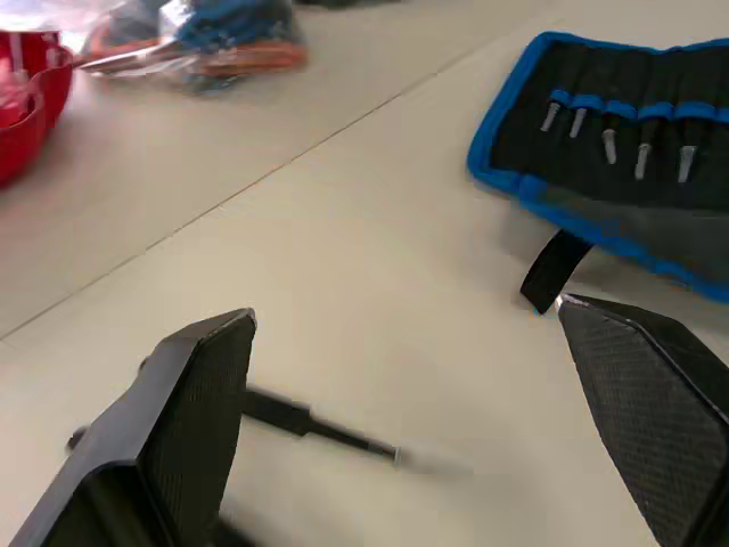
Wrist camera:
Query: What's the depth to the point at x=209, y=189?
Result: 9.4 inches.
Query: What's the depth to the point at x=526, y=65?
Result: 11.0 inches.
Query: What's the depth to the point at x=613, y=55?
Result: 10.8 inches.
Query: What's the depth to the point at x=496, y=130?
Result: 9.6 inches.
